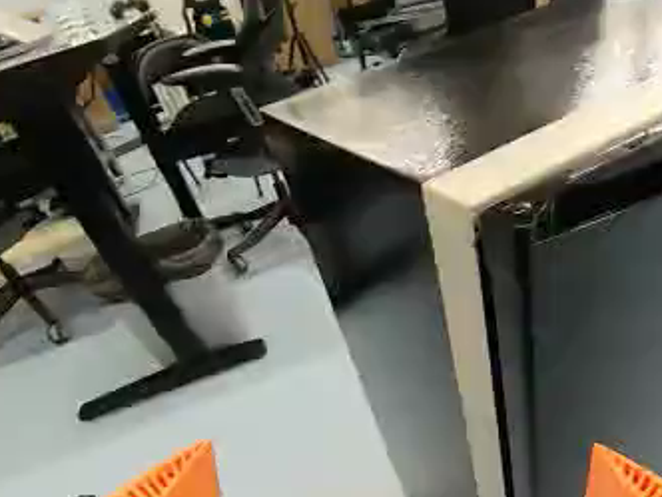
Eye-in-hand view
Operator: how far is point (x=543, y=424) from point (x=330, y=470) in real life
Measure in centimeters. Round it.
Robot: Straight line: 87 centimeters.
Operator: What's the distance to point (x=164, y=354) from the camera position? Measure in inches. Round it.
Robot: 59 inches from the camera.
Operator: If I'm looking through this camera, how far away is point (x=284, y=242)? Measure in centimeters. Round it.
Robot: Depth: 212 centimeters.
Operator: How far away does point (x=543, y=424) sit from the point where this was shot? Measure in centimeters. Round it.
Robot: That's 29 centimeters.
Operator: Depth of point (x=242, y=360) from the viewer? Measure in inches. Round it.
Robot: That's 58 inches.
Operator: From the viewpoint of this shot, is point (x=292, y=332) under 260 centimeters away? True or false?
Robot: true
